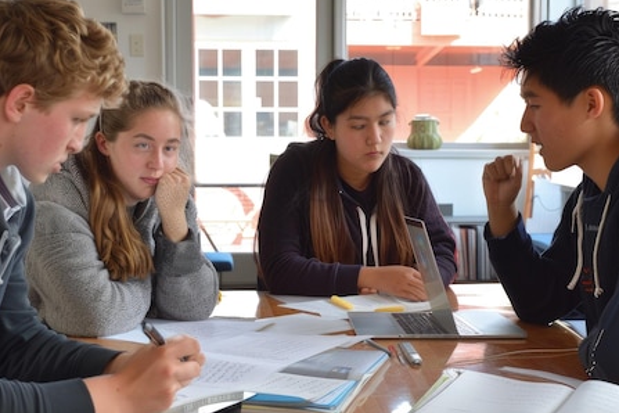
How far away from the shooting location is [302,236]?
2210 millimetres

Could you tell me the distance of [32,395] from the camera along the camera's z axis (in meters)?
0.93

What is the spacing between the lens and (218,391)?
108 centimetres

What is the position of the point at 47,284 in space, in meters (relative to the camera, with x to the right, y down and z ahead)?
(-0.47, 0.14, 1.57)

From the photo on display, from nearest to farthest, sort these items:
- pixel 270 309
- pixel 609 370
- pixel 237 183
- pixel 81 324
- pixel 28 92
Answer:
1. pixel 28 92
2. pixel 609 370
3. pixel 81 324
4. pixel 270 309
5. pixel 237 183

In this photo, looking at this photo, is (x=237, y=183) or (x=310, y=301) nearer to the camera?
(x=310, y=301)

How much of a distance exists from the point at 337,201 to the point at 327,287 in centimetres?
29

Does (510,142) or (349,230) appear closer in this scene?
(349,230)

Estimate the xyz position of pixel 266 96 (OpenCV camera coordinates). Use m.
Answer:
(-0.22, -0.57, 4.58)

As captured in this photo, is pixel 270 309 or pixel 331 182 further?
pixel 331 182

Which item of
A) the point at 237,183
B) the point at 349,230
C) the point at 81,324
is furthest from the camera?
the point at 237,183

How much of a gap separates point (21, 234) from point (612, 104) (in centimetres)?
106

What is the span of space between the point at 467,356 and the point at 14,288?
0.70m

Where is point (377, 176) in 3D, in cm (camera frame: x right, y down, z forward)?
(17, -8, 226)

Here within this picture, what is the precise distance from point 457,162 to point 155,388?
369 centimetres

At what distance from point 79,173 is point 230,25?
2.94m

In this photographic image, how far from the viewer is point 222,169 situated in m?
4.61

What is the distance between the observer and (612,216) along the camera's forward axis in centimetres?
150

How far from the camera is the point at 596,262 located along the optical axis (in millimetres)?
1547

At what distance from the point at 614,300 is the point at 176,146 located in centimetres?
92

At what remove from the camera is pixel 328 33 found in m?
4.52

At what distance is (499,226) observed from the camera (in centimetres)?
188

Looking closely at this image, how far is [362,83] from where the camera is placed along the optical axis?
2211 millimetres
